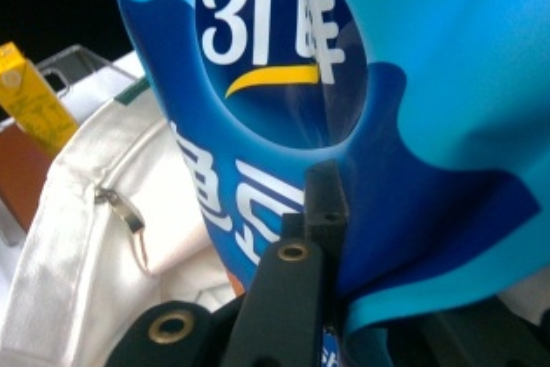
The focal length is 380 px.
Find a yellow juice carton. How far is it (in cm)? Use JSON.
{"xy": [9, 77], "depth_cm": 34.0}
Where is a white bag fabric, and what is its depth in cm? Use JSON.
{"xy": [100, 271], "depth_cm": 19.9}
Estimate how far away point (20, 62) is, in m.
0.342
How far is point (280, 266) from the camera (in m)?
0.071
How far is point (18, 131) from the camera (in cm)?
36.1
